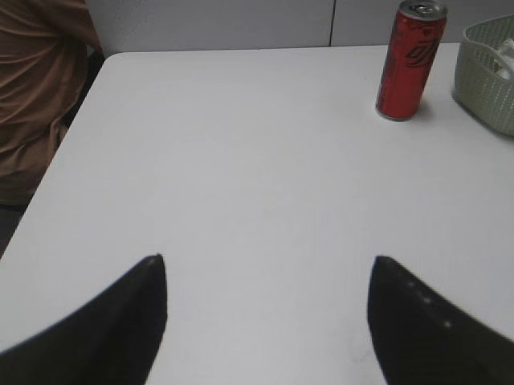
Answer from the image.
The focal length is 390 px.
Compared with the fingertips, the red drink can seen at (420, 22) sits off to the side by 0.171 m right.
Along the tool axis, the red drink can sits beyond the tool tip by 0.367 m.
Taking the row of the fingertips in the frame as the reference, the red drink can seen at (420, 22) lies above it.
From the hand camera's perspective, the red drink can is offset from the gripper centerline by 0.083 m up.
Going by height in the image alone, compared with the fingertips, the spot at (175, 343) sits lower.
